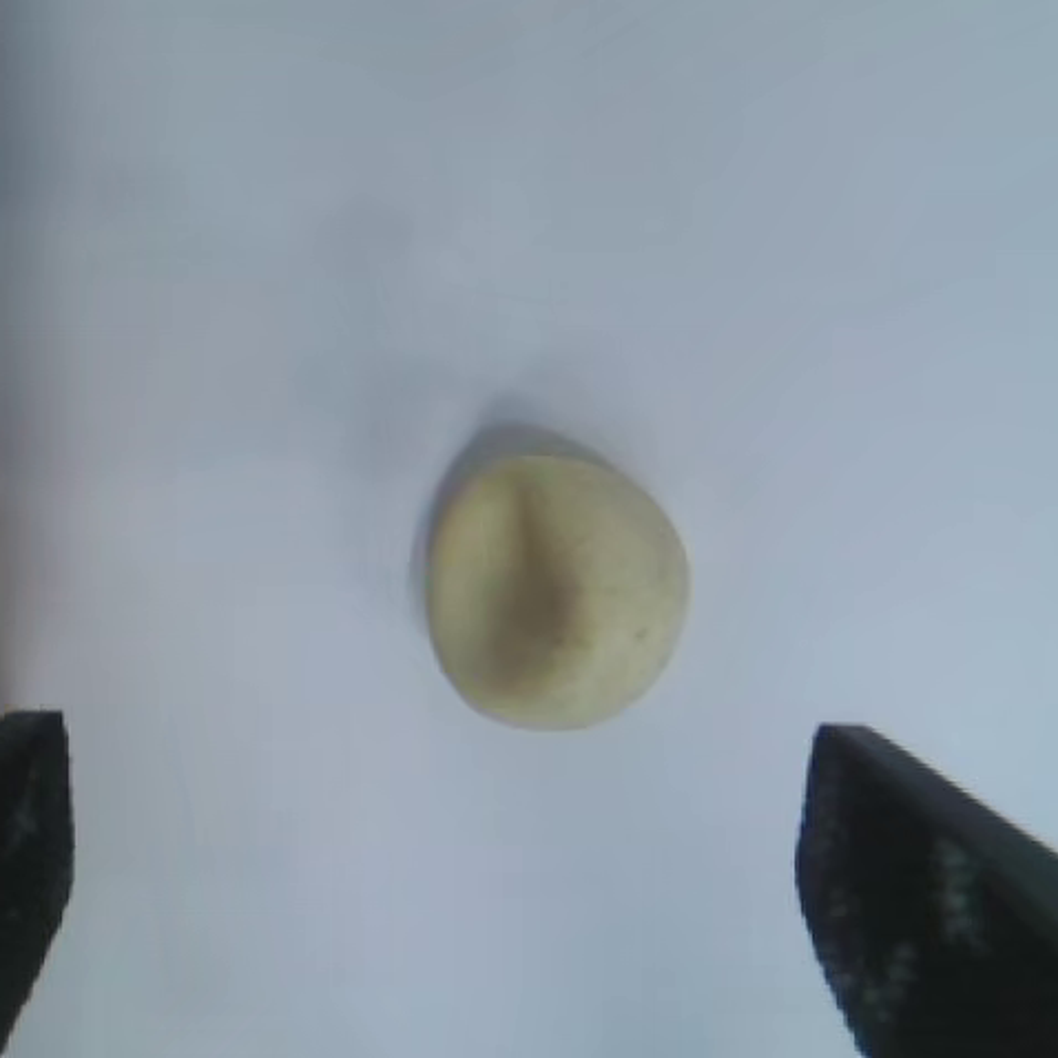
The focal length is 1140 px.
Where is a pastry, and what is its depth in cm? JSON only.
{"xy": [556, 587], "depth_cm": 27.3}
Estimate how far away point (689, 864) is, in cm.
28.1
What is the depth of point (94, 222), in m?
0.281
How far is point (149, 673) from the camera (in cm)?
29.2
